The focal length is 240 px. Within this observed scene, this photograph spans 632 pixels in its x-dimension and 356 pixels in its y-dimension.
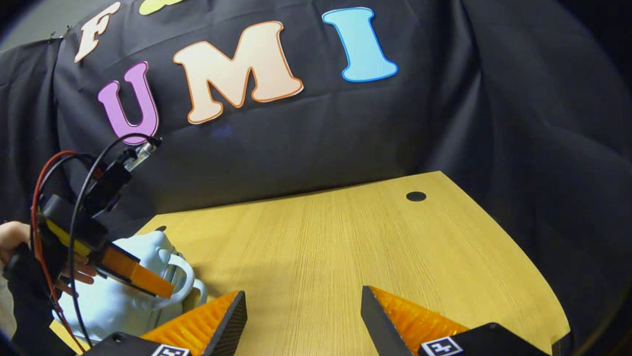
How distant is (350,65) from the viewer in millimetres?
636

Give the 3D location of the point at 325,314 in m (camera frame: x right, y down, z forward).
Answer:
(0.020, 0.246, 0.323)

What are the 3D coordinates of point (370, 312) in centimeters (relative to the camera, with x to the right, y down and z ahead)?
(3.5, 9.4, 12.3)

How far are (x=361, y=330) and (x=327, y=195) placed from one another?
0.505 m

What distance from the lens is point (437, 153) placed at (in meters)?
0.727

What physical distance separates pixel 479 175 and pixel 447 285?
2.035ft

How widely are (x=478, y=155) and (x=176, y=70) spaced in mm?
1091

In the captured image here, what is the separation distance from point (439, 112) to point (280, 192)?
0.611 m

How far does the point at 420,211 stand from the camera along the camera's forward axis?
0.546 m

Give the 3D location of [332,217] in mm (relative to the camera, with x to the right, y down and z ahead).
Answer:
(44, 116, 614)

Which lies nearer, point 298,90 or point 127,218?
point 298,90

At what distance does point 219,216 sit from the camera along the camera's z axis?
748 mm

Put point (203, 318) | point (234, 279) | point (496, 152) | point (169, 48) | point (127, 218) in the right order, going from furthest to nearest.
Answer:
point (127, 218)
point (496, 152)
point (169, 48)
point (234, 279)
point (203, 318)

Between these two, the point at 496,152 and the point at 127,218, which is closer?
the point at 496,152

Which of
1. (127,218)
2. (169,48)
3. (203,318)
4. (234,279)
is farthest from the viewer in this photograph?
(127,218)

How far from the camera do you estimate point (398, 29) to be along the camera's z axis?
589mm

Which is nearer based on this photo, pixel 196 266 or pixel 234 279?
pixel 234 279

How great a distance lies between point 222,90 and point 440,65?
2.319 ft

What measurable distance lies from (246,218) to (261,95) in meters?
0.432

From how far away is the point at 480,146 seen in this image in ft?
2.267

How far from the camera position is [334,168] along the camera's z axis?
0.747 m

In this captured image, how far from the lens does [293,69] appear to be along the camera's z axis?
64.5 cm

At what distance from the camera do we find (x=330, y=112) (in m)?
0.682
